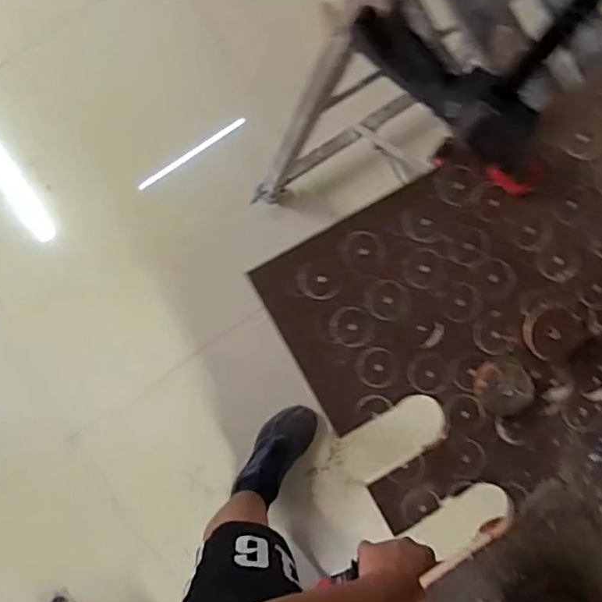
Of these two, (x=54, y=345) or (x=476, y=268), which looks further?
(x=54, y=345)

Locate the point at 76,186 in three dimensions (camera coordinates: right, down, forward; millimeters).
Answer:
(-617, -306, 1743)

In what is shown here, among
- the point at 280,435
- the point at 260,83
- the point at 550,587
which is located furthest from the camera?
the point at 260,83

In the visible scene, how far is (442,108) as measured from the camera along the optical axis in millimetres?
514

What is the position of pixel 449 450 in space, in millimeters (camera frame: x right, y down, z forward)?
(137, 139, 547)

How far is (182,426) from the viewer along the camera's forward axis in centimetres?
146.4

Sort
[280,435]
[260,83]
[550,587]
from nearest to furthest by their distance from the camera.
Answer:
[550,587] → [280,435] → [260,83]

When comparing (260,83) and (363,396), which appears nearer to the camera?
(363,396)

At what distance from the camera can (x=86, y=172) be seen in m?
1.74

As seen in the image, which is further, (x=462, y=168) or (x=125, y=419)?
(x=125, y=419)

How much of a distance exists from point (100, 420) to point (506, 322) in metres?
1.17

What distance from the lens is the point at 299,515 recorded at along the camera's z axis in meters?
1.45

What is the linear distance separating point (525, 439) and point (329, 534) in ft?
3.29

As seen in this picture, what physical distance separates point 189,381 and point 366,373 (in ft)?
3.19

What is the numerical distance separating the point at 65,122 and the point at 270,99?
56.3 centimetres

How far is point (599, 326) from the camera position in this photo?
1.837ft

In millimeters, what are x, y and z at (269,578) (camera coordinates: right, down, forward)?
(-39, 352, 747)

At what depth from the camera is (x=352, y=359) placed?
0.55 m

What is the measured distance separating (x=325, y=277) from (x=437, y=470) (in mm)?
203

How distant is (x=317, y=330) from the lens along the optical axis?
0.55 m

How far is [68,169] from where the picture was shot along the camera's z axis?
1738 mm

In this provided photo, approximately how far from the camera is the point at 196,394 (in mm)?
1461

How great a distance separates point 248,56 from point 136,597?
138.9cm
